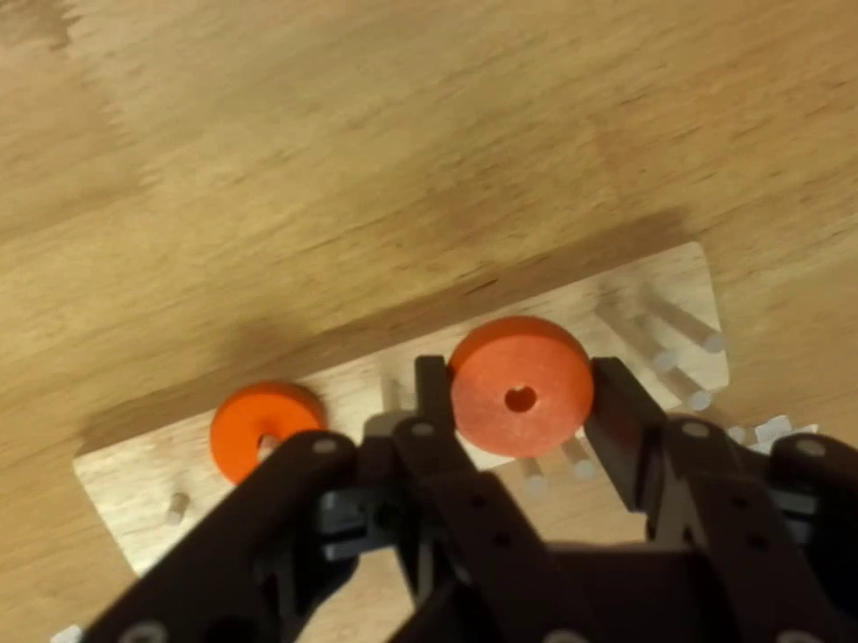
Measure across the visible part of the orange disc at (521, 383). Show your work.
True size ≈ 3.6 cm
Edges: (515, 316), (528, 456)
Size in the image = √((528 - 515)² + (456 - 316)²) = 141 px
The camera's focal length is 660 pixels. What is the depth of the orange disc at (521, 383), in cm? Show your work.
Distance from the camera = focal length · true size / size in the image = 660 · 3.6 / 141 = 16.9 cm
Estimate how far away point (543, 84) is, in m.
0.198
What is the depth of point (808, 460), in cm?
11.5
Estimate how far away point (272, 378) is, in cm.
22.2
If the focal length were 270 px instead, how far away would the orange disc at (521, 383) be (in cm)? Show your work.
Distance from the camera = focal length · true size / size in the image = 270 · 3.6 / 141 = 6.9 cm
